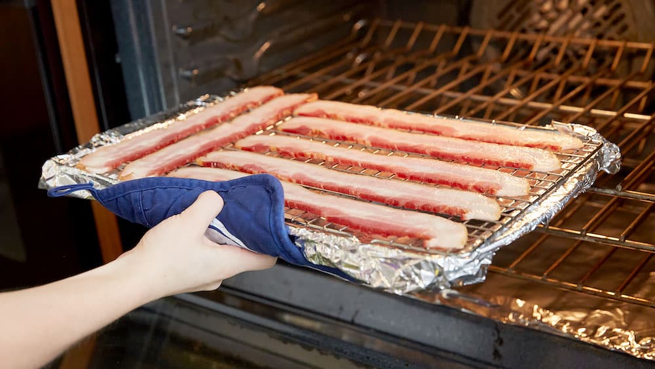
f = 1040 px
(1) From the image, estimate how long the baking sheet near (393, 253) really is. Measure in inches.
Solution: 17.1 in.
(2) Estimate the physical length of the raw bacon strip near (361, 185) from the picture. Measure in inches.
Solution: 9.8 in.
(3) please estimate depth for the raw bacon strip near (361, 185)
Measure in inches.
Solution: 33.9 in.
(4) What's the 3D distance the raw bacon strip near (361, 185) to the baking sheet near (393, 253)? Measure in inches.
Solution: 4.5 in.
